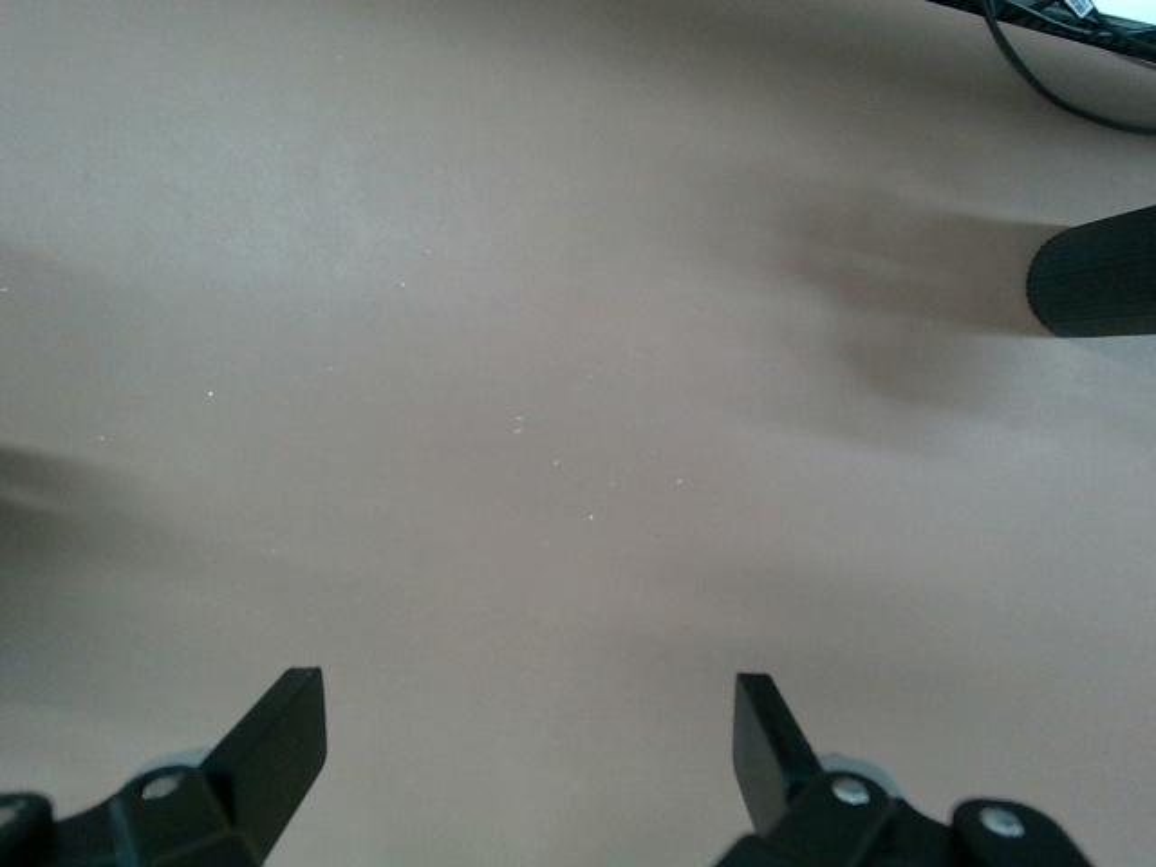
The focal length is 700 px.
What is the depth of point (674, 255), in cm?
59.5
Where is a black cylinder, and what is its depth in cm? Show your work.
Pixel: (1093, 275)
Edges: (1091, 224), (1091, 335)
Apparent size = 335 - 224 = 111 px
Physical size ≈ 8.6 cm
Depth = focal length × physical size / apparent size = 700 × 8.6 / 111 = 54.2 cm
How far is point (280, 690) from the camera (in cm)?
13.7
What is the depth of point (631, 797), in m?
0.652
